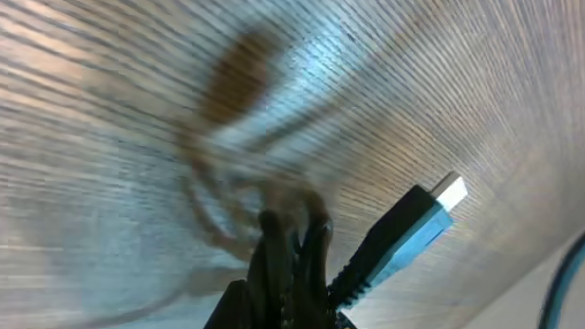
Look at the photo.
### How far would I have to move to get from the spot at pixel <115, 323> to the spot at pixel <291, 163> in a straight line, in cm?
10.2 cm

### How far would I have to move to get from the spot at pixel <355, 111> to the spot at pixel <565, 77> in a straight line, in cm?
16.8 cm

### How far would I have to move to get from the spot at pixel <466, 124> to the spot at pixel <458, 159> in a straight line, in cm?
3.0 cm

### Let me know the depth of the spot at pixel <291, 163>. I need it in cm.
14.8 cm

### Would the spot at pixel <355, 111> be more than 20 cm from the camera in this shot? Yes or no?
No

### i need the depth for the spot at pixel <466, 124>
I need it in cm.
20.7 cm

